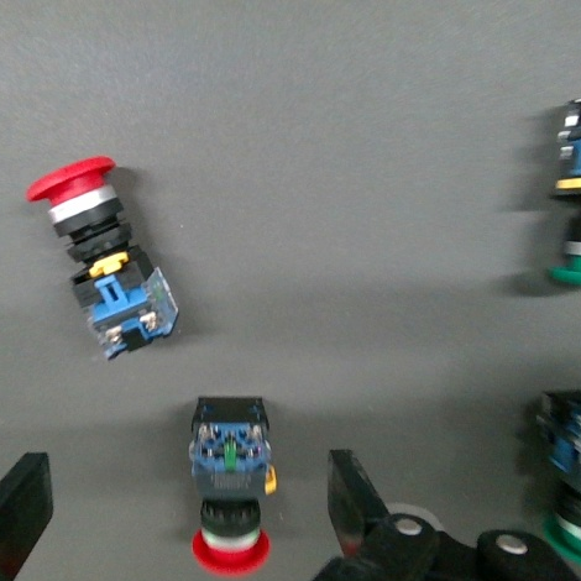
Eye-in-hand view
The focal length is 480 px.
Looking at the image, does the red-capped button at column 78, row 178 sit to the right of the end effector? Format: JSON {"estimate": false}
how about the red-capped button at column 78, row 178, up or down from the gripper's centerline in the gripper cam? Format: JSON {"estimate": "up"}
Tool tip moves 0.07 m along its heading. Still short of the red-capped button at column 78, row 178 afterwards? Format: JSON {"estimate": false}
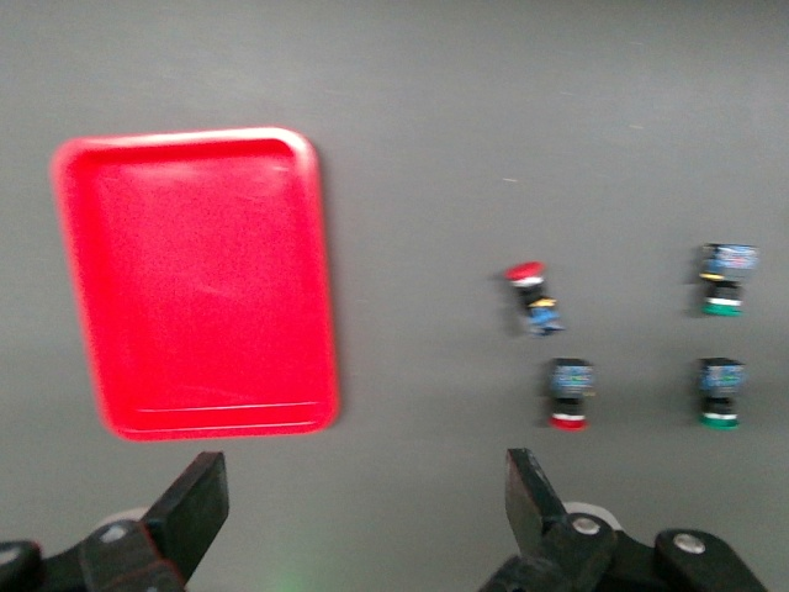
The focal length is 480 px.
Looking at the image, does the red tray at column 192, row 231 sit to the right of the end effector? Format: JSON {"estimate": false}
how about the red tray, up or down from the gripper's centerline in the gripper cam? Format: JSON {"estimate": "up"}
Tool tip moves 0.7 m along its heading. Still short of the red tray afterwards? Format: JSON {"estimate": false}
